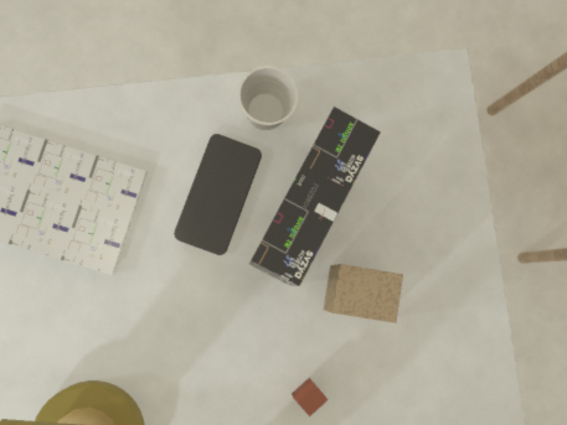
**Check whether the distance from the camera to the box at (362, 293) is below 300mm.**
nope

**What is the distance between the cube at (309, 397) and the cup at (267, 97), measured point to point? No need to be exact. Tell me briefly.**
I'd say 395mm.

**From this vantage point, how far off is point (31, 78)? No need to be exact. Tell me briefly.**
About 1576mm from the camera.

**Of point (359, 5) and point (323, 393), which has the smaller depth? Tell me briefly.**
point (323, 393)

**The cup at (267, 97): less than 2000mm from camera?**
yep

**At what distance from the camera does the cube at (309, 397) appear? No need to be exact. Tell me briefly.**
About 808mm.

